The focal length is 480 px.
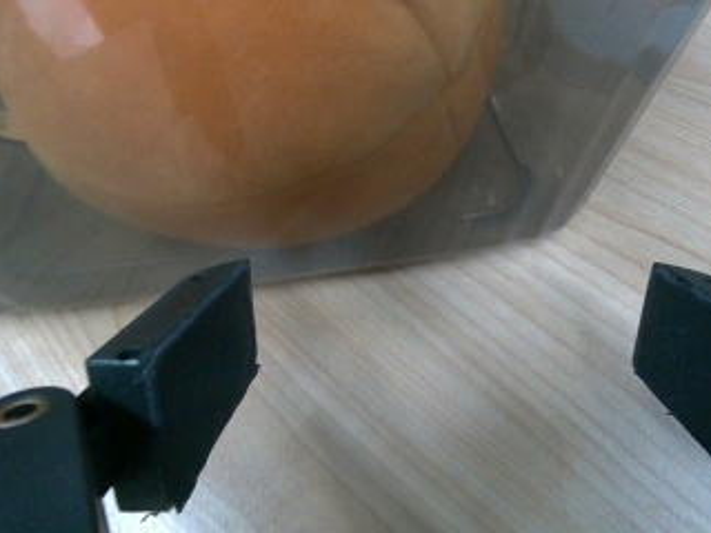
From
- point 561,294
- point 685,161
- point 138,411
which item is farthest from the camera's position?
point 685,161

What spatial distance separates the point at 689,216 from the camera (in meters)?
0.147

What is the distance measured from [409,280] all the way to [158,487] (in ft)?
0.302

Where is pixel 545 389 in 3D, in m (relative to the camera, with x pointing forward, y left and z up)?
(0.121, -0.049, -0.032)

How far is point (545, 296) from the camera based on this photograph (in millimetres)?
136

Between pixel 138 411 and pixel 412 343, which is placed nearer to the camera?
pixel 138 411

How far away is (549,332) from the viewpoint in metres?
0.130

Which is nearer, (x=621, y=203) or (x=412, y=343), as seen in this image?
(x=412, y=343)

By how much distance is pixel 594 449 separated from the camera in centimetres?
11.2

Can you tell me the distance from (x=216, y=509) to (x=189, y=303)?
2.51 inches

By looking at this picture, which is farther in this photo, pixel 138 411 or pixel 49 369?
pixel 49 369

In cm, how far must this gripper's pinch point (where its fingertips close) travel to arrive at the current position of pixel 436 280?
3.2

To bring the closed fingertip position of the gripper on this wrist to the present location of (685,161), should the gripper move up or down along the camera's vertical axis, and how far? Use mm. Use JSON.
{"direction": "up", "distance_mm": 44}

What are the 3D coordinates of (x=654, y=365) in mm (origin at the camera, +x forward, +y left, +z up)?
(83, -54, -18)

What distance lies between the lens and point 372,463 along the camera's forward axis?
11.6 cm

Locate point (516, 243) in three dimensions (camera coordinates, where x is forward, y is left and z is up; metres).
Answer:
(0.147, -0.050, 0.007)

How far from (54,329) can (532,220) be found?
0.141 m

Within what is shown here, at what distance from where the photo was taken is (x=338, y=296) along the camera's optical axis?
0.467ft

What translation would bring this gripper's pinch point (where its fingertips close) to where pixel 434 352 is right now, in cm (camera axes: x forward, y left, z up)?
(1.9, -0.3, -1.7)

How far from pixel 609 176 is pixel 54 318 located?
18.1cm

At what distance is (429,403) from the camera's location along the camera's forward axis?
0.122 metres

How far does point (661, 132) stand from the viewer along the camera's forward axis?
0.555ft

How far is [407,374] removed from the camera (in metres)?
0.127

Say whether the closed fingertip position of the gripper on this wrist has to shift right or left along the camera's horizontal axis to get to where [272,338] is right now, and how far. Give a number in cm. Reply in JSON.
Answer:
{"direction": "left", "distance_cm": 4.1}

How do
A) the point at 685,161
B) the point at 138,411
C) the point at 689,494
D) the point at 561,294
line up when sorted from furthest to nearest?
1. the point at 685,161
2. the point at 561,294
3. the point at 689,494
4. the point at 138,411

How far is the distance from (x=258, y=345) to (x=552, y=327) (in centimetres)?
8.2

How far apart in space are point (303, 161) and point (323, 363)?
5.7 centimetres
